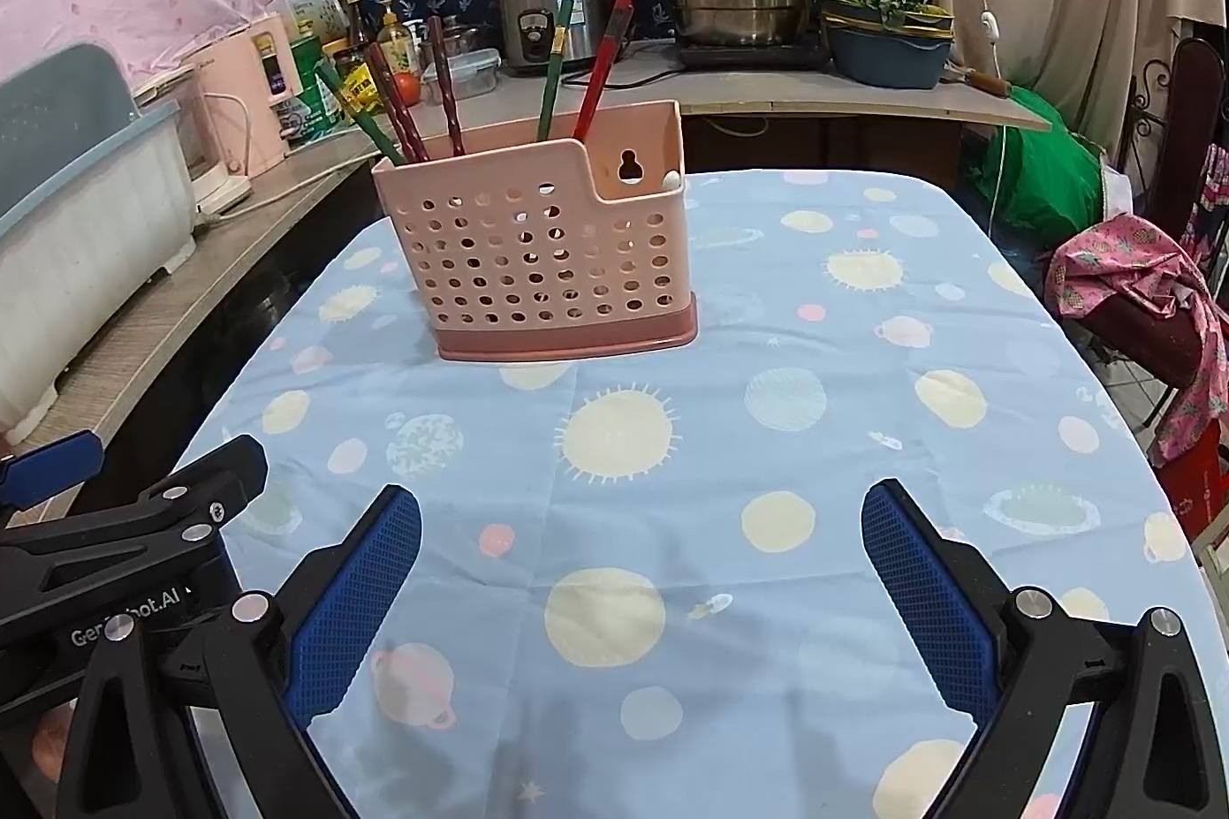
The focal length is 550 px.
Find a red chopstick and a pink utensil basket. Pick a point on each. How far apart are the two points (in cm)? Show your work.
Red chopstick: at (621, 13), depth ~ 28.2 cm
Pink utensil basket: at (552, 249), depth ~ 31.6 cm
Gap across the image ~ 14.4 cm
Depth gap = 31.6 - 28.2 = 3.4 cm
Straight-line distance = sqrt(gap across the image**2 + depth gap**2) = sqrt(14.4**2 + 3.4**2) = 14.8 cm
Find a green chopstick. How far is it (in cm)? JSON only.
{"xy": [542, 121], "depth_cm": 32.3}
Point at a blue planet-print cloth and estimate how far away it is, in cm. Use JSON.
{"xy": [641, 667], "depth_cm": 20.0}
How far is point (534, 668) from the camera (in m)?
0.203
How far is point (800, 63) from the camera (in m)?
0.867
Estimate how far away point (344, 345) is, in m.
0.406
